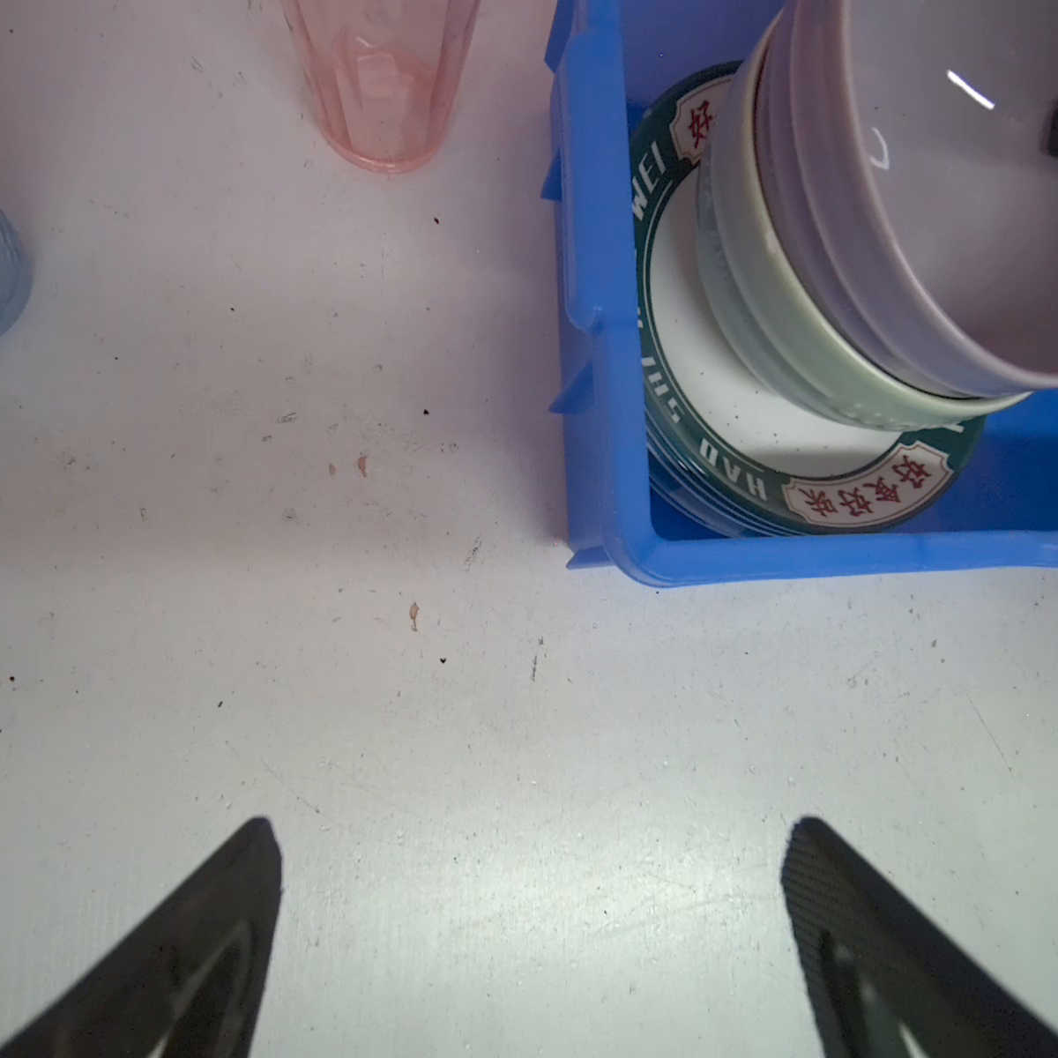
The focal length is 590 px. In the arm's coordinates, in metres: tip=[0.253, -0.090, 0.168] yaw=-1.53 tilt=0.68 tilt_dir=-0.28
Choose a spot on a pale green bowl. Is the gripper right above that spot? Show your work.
Pale green bowl: pixel (781, 338)
Going straight down, the gripper lands at: (433, 719)
Offset right in the picture ≈ 0.104 m
Offset up in the picture ≈ 0.123 m
Picture right, in the arm's axes = (cos(yaw), sin(yaw)) = (cos(-1.53), sin(-1.53)) = (0.041, -0.999)
Picture up, in the arm's axes = (-sin(yaw), cos(yaw)) = (0.999, 0.041)
Move = offset right · picture right + offset up · picture up = 0.104 · (0.041, -0.999) + 0.123 · (0.999, 0.041) = (0.127, -0.099) m
Target = tip + move = (0.253, -0.090) + (0.127, -0.099) = (0.380, -0.189) m
Length of the move = √(0.127² + (-0.099)²) = 0.161 m
Lined up (within 0.02 m)? 0.161 ≥ 0.02, so no
